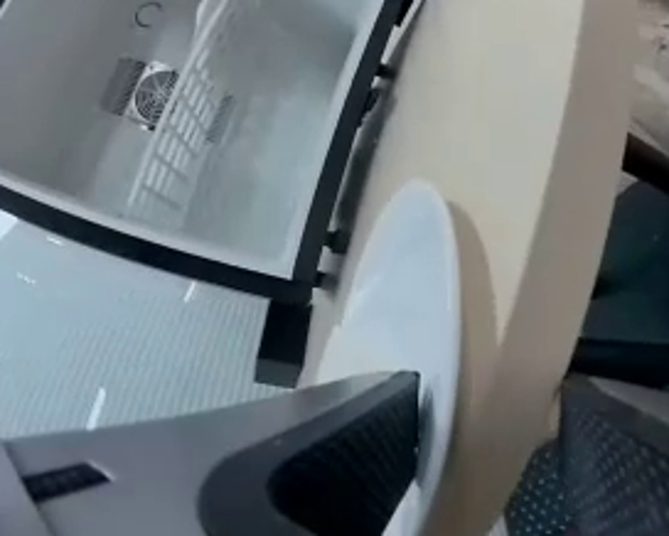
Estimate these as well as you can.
Q: Please report the distance between the lens and pixel x=596, y=249. I need it in cm. Answer in a sentence.
A: The depth of pixel x=596, y=249 is 7.8 cm.
Q: Please report the distance between the lens and pixel x=173, y=318. I need it in cm. Answer in a sentence.
A: The depth of pixel x=173, y=318 is 111.0 cm.
Q: Please report the distance between the lens and pixel x=259, y=183. I need it in cm. Answer in a sentence.
A: The depth of pixel x=259, y=183 is 57.9 cm.
Q: Please report the distance between the lens and pixel x=323, y=102. I need it in cm. Answer in a sentence.
A: The depth of pixel x=323, y=102 is 58.5 cm.
Q: Please report the distance between the lens and pixel x=227, y=126. I need it in cm. Answer in a sentence.
A: The depth of pixel x=227, y=126 is 57.2 cm.
Q: Please report the distance between the lens and pixel x=288, y=89. I need it in cm. Answer in a sentence.
A: The depth of pixel x=288, y=89 is 58.0 cm.
